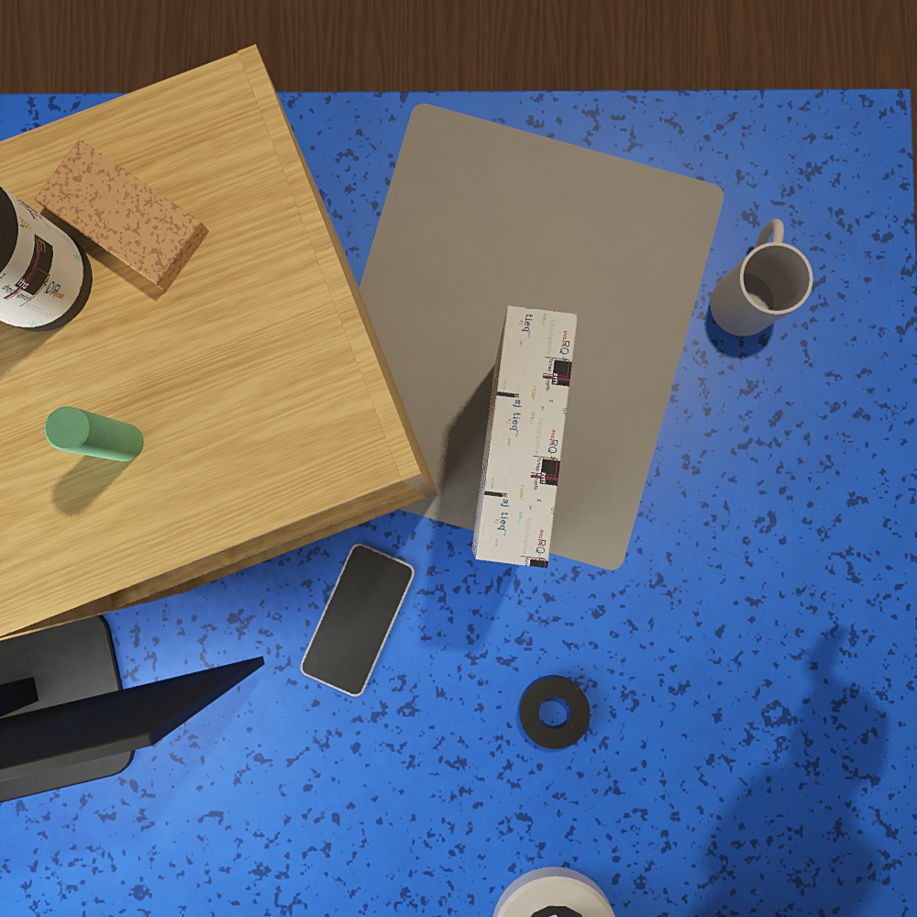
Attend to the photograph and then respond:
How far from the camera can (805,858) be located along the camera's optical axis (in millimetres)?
1006

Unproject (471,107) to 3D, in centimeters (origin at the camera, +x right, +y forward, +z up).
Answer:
(1.4, 105.6, 37.2)

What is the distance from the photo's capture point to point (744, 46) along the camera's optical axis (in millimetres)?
2026

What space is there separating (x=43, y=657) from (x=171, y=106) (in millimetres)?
634

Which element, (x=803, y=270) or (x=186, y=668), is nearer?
(x=803, y=270)

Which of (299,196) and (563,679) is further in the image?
(563,679)

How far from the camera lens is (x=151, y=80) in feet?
6.640

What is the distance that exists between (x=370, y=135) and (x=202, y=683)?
0.591m

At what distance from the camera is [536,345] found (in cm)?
75.5

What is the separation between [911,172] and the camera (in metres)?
1.051

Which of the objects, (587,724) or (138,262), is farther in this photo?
(587,724)

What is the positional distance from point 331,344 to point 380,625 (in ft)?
1.593

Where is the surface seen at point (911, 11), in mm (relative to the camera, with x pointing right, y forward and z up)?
(922, 2030, 911)

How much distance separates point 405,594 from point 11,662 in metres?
0.405

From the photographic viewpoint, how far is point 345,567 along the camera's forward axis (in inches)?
40.05

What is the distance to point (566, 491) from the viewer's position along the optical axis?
103.0cm

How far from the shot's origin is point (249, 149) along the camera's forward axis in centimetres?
59.8

